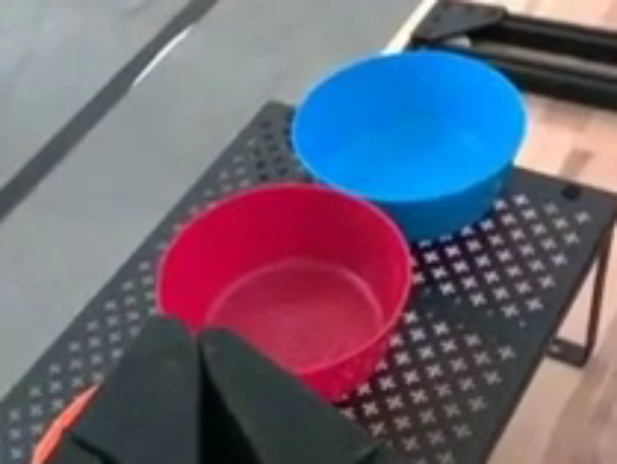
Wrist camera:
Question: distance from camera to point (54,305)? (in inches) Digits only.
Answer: 72.5

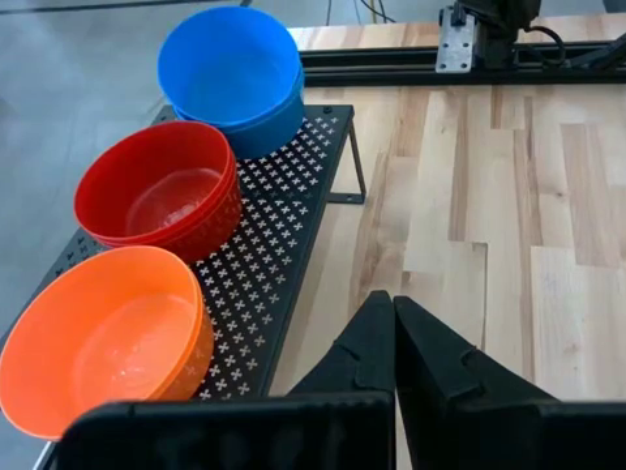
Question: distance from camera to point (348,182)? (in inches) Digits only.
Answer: 21.4

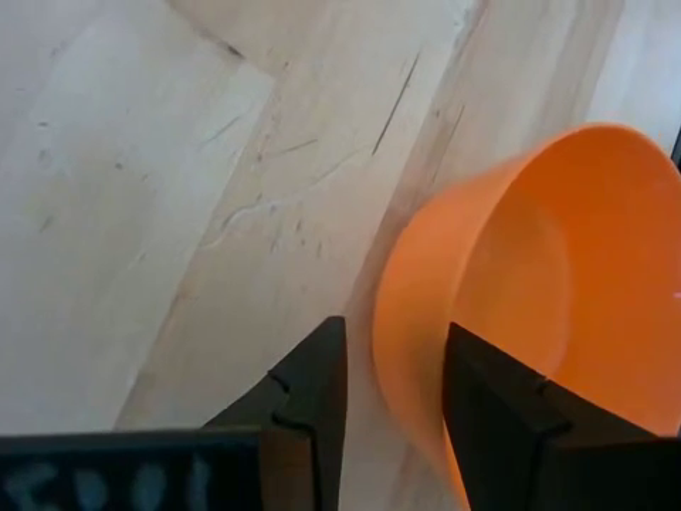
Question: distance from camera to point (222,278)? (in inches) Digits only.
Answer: 4.7

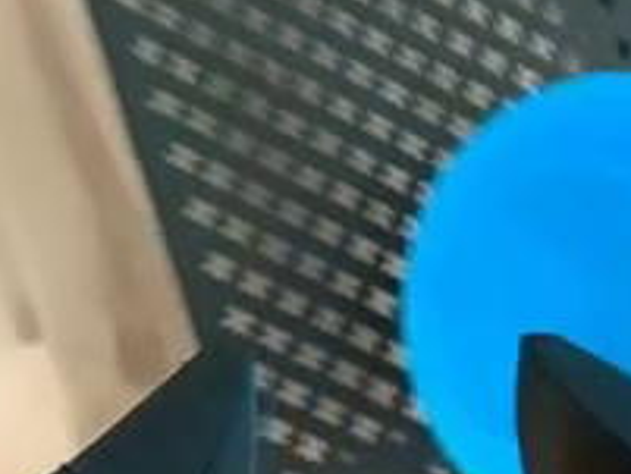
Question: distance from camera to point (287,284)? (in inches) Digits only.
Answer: 11.4

